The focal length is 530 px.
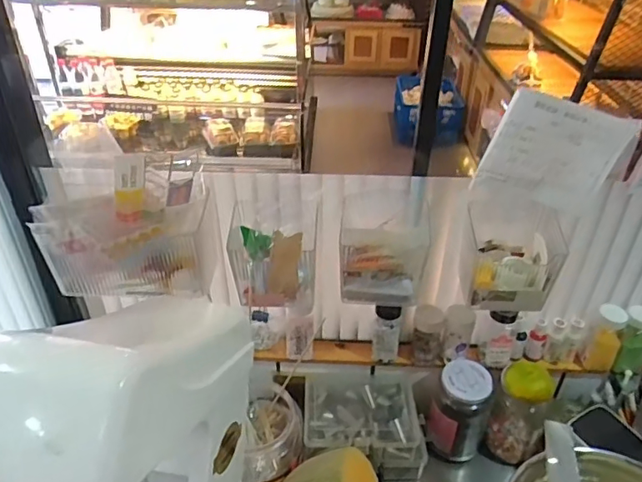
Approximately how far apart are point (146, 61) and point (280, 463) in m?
2.094

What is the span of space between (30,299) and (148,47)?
2017mm

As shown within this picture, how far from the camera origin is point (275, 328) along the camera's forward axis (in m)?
0.819

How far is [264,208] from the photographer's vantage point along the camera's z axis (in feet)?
2.329

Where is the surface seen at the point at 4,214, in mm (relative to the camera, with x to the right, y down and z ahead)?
(-423, -35, 702)

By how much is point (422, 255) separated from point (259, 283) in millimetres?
214

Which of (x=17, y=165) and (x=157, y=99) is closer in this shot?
(x=17, y=165)

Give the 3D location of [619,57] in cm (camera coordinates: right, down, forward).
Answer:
(106.3, -65.3, 187.2)

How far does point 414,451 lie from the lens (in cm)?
76.8

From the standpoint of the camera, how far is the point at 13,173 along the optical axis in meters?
0.694

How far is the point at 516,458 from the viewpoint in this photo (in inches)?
31.73

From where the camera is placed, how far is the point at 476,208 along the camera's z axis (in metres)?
0.688

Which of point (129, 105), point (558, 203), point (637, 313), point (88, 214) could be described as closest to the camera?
point (88, 214)

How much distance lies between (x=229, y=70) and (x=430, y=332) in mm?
1911

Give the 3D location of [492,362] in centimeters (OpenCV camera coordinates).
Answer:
(26.2, 18.5, 80.3)

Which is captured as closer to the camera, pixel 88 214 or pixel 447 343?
pixel 88 214

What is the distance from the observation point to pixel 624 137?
615mm

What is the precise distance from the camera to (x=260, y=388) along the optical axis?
2.762 feet

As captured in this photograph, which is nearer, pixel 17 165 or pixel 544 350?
pixel 17 165

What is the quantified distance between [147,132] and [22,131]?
1578mm

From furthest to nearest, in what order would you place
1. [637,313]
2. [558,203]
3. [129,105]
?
[129,105], [637,313], [558,203]

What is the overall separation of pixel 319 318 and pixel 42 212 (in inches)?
16.41

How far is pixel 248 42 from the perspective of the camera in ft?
7.633
